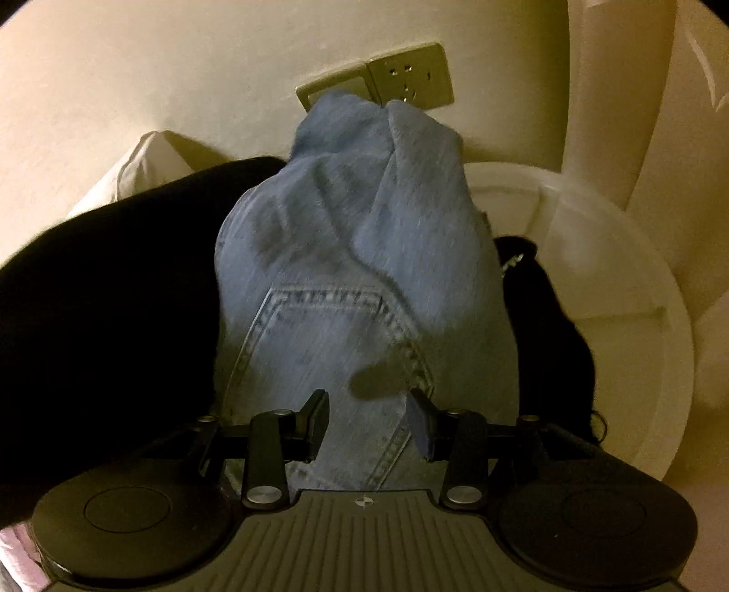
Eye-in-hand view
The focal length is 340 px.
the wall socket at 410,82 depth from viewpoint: 11 inches.
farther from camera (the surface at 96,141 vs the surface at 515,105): The surface at 515,105.
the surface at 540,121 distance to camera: 13 inches.
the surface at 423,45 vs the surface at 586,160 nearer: The surface at 423,45.
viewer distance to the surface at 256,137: 12 inches.
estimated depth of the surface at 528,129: 14 inches.
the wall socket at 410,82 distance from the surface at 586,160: 9 inches.
